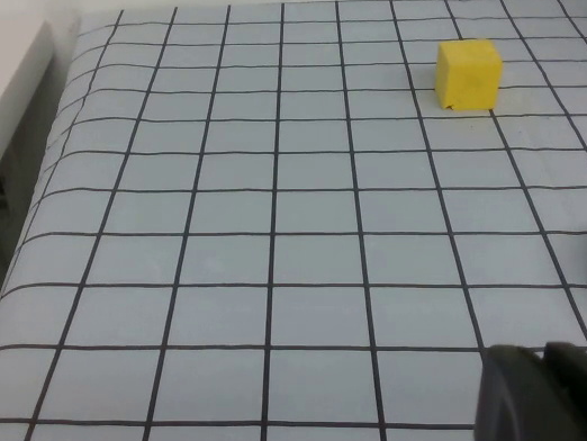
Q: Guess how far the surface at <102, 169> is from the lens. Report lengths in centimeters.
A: 41 centimeters
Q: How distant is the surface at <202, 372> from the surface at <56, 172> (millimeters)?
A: 184 millimeters
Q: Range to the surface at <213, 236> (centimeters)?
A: 36 centimeters
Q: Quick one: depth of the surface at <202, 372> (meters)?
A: 0.29 meters
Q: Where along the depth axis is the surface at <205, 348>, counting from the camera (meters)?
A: 0.30 meters
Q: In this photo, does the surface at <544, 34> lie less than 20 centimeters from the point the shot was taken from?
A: no
